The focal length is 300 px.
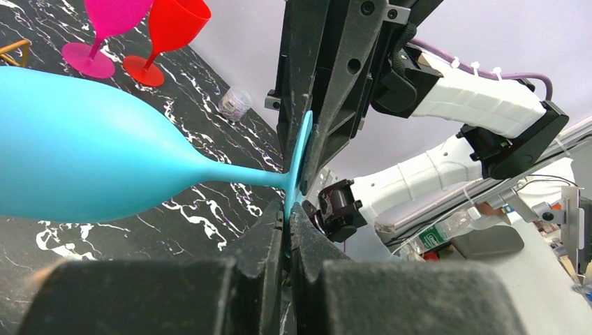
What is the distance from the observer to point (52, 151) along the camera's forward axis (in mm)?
132

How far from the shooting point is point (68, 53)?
1.517ft

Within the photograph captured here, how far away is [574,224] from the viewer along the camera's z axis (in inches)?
24.81

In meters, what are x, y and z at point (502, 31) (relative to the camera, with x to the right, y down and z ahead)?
(0.423, -0.276, 0.593)

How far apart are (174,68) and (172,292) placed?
68.4cm

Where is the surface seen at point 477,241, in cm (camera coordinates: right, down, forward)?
(166.3, 63.6, 266.4)

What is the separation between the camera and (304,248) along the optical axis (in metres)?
0.086

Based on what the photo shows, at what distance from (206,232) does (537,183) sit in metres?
0.815

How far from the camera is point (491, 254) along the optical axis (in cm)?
270.4

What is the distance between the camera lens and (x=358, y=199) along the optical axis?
0.500 metres

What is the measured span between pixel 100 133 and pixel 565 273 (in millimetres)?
3177

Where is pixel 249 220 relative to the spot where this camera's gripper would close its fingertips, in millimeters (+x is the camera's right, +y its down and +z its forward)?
(-69, 70, 378)

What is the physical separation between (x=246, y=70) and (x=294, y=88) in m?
0.635

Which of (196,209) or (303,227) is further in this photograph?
(196,209)

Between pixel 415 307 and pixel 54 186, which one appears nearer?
pixel 415 307

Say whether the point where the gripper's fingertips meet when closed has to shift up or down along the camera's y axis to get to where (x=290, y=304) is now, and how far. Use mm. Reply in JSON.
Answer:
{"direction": "down", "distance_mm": 195}

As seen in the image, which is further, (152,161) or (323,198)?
(323,198)

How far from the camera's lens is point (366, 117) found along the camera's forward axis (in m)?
0.742

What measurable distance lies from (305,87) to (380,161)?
25.68 inches

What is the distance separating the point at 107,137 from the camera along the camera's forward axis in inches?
5.52

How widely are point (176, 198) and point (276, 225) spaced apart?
14.94 inches

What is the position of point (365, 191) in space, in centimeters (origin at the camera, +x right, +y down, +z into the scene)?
(12.4, 3.5, 50.0)

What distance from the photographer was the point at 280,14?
26.91 inches

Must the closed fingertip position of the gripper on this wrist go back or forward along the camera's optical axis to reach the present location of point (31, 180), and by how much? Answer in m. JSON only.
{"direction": "back", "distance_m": 0.019}

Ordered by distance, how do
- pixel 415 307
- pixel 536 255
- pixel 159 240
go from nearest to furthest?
pixel 415 307
pixel 159 240
pixel 536 255

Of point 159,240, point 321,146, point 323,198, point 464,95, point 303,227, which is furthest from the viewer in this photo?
point 323,198

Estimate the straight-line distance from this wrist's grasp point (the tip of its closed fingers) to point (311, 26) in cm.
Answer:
10.6
